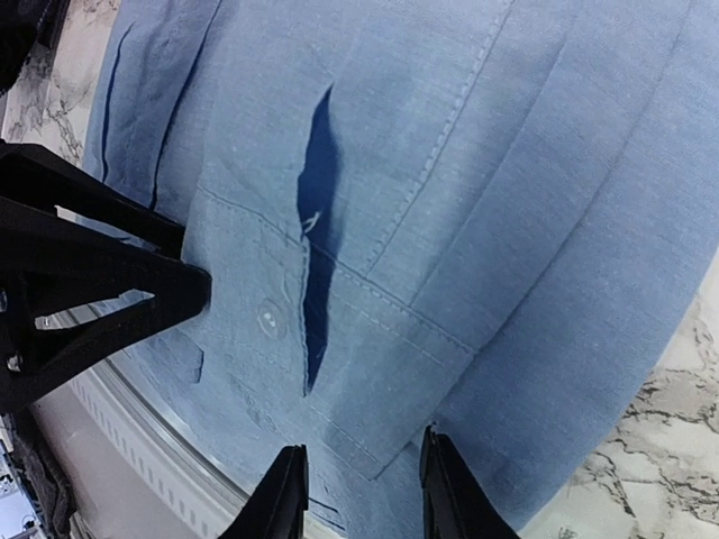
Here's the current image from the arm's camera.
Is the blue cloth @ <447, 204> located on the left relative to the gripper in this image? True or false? false
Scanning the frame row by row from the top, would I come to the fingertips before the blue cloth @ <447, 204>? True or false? false
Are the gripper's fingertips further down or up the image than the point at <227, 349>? down
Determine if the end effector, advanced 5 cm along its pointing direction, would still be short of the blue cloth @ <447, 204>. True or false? false
